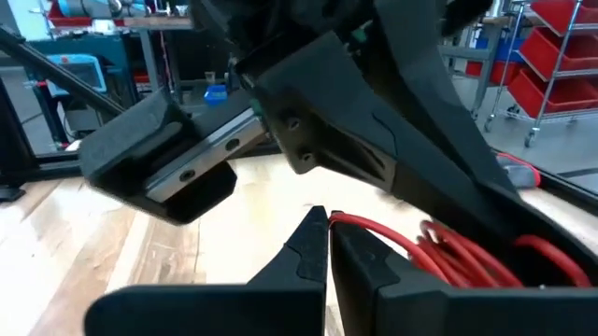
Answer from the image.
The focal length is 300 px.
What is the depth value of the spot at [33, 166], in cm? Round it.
45 cm

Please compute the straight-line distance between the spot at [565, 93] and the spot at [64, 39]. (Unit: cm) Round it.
368 cm

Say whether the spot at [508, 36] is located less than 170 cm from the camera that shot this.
no

